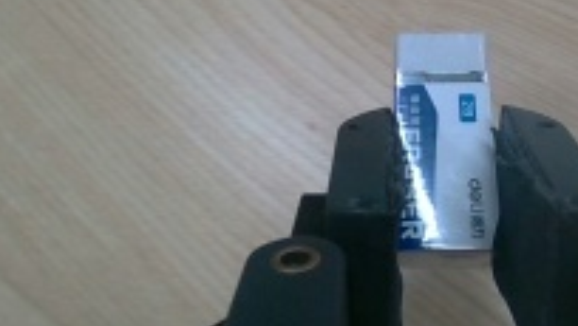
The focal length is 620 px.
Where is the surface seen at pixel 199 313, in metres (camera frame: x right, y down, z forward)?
(-0.019, 0.033, 0.143)

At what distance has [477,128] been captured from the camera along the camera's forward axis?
9.2 centimetres

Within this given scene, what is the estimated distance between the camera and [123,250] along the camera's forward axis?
154 millimetres

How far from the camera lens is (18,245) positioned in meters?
0.16

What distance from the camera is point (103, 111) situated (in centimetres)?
17.3

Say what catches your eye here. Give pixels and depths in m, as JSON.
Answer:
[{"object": "small eraser", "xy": [443, 117], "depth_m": 0.093}]

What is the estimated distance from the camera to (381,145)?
87 mm

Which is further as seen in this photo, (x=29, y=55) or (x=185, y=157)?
(x=29, y=55)

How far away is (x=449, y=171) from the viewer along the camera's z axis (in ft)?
0.29

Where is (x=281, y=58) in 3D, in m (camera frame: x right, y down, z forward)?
(-0.001, -0.028, 0.168)

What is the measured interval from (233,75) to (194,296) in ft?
0.19

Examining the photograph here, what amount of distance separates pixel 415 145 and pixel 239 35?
9.5 centimetres

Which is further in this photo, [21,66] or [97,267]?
[21,66]

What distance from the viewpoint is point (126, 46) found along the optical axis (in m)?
0.18

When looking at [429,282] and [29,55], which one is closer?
[429,282]

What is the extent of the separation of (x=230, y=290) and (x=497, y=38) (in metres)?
0.09

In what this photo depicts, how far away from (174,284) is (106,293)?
0.63 inches

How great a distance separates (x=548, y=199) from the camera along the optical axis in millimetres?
71
